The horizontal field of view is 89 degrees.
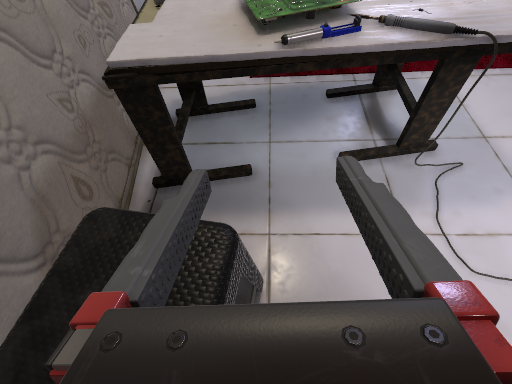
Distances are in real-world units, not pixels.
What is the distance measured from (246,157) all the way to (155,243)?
89.9 cm

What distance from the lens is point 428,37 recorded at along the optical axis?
52.8 centimetres

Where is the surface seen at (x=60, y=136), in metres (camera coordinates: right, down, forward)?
(-0.496, -0.141, 0.661)

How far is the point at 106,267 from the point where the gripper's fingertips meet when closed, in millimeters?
381

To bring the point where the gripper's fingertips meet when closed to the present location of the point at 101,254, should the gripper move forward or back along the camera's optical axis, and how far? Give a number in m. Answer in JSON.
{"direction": "forward", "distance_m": 0.267}

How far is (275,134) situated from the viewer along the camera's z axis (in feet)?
3.454

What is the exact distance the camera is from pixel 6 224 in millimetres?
500

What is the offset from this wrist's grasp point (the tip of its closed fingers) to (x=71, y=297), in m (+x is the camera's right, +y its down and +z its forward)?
(-0.290, 0.172, 0.229)

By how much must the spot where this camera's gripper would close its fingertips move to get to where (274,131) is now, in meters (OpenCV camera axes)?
(0.066, -0.236, 0.896)

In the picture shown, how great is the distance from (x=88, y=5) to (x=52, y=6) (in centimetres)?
19.4

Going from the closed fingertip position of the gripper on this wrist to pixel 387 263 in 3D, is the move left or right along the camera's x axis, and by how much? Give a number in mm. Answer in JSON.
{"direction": "right", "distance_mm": 36}

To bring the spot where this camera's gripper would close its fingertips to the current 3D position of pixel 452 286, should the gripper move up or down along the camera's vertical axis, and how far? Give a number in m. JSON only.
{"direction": "down", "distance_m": 0.036}

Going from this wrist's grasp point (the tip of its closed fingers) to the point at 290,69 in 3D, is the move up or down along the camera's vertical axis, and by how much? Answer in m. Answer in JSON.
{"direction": "up", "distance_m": 0.261}

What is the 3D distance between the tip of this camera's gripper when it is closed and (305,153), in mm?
844

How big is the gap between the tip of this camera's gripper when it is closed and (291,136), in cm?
90.7

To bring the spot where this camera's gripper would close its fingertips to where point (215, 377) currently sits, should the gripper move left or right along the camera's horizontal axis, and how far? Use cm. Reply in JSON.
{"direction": "left", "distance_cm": 1.7}

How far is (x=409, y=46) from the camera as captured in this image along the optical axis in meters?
0.530

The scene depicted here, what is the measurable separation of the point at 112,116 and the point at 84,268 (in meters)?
0.638

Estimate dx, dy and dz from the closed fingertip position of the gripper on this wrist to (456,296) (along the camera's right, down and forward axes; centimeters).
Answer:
(4.2, 3.8, -10.1)

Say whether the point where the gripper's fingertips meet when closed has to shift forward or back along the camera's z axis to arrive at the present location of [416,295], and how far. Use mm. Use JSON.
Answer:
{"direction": "back", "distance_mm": 94}
